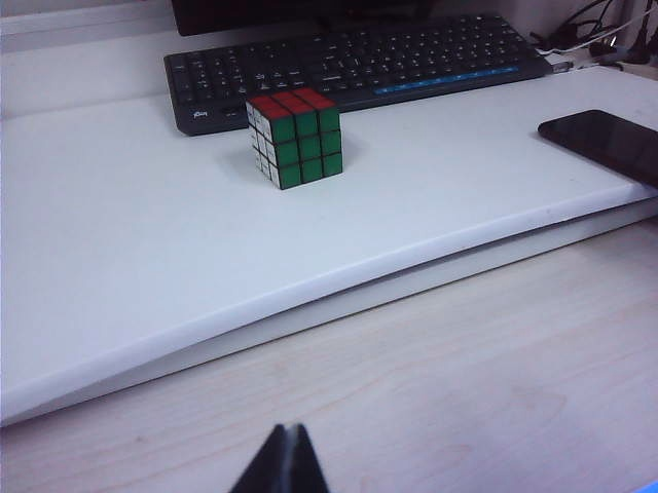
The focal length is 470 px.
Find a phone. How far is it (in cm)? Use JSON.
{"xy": [620, 144], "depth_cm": 38.0}
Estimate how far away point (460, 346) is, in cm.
30.2
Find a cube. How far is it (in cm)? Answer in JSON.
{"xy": [293, 123], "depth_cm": 34.8}
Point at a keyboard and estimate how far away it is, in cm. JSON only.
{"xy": [373, 66], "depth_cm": 53.4}
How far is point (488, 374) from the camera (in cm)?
28.4
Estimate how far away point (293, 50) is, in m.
0.548
